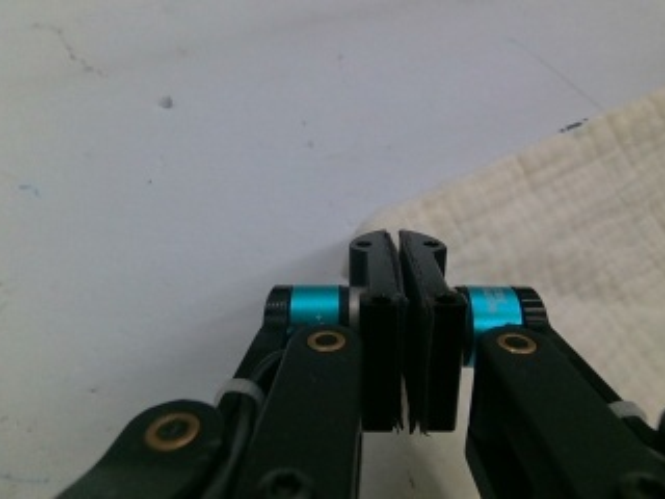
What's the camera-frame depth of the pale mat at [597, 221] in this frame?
Around 7 inches.
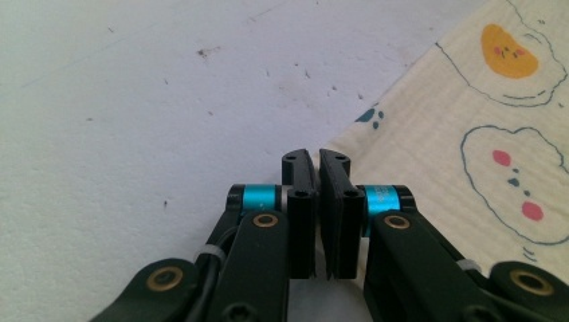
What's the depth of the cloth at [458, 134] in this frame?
Around 6 inches.
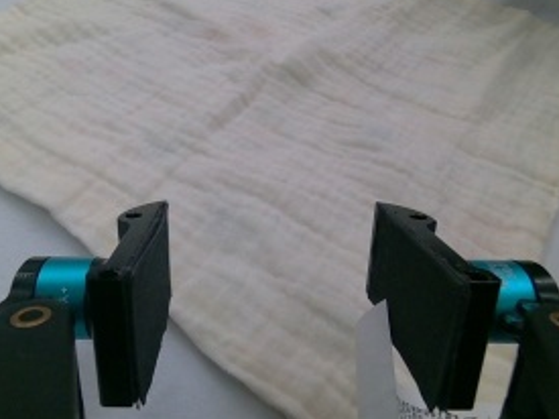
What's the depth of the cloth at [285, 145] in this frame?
Around 8 inches.
